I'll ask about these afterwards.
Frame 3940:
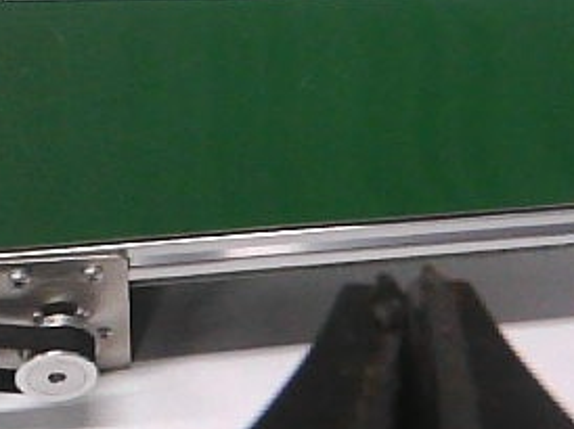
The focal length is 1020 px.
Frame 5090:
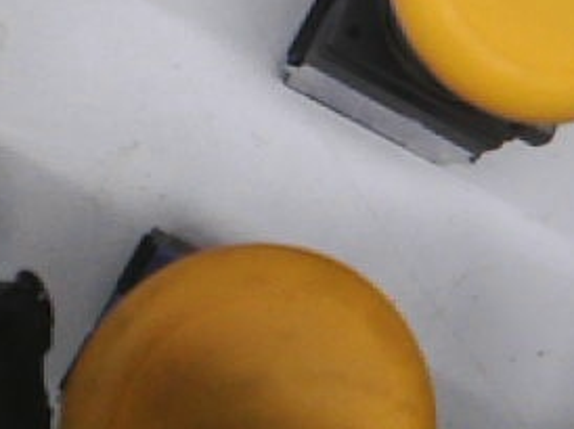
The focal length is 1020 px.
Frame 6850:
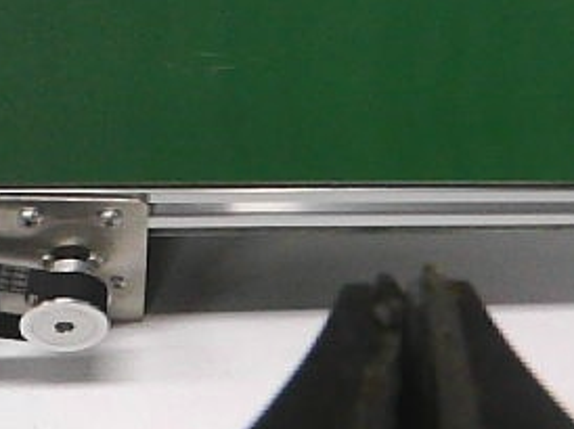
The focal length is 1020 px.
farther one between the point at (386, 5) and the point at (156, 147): The point at (386, 5)
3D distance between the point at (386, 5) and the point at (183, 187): 131 mm
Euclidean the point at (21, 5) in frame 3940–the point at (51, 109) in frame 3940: 73 mm
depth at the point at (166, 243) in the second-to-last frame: 167 mm
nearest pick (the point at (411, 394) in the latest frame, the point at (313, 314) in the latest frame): The point at (411, 394) in the latest frame
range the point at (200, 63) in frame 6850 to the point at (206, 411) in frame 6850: 126 mm
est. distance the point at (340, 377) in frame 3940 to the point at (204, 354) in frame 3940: 338 mm
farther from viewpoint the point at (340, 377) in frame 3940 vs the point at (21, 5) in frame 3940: The point at (21, 5) in frame 3940
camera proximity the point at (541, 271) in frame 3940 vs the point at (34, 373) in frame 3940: The point at (34, 373) in frame 3940
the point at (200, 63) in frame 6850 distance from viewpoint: 390 mm
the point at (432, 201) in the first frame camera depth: 398 mm
